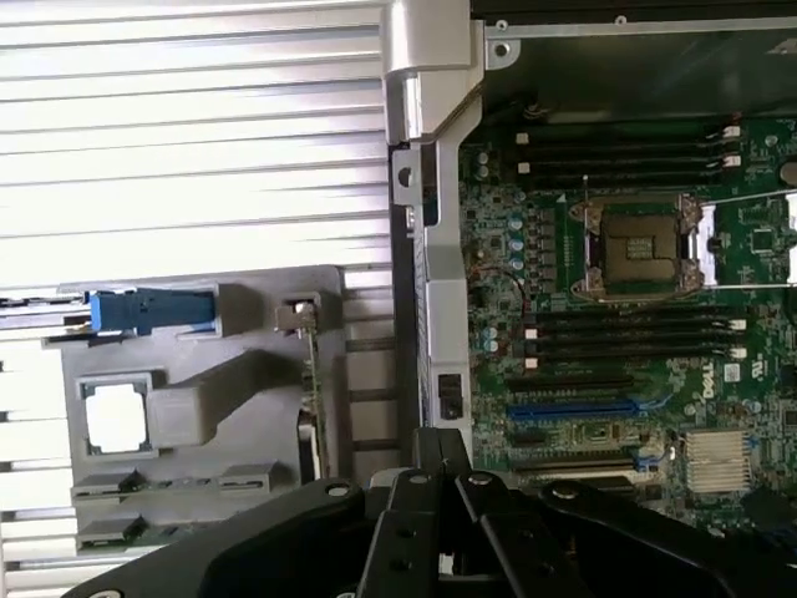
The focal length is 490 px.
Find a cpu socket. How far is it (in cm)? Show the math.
Location: (640, 239)
Opposite edges: (584, 250), (695, 246)
Span in the image = √((695 − 584)² + (250 − 246)²) = 111 px
Real span ≈ 8.0 cm
Distance = focal length × real span ÷ span in the image = 490 × 8.0 ÷ 111 = 35.3 cm
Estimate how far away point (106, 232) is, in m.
0.37
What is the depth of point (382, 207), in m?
0.37
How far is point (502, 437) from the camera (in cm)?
36.3
